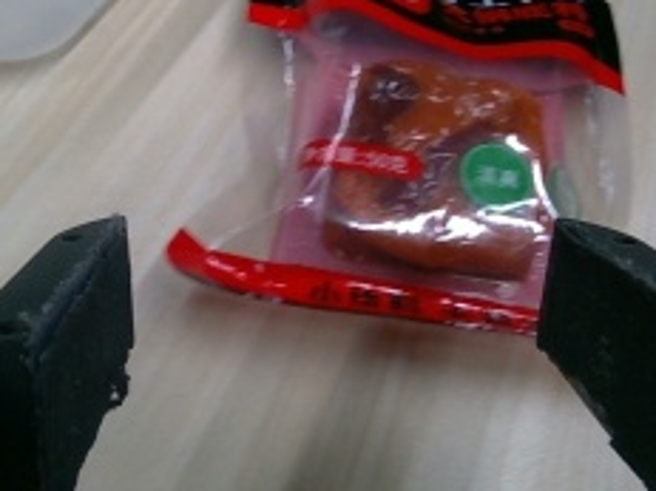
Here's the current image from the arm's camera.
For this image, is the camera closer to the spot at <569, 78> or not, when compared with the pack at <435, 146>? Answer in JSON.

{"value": false}

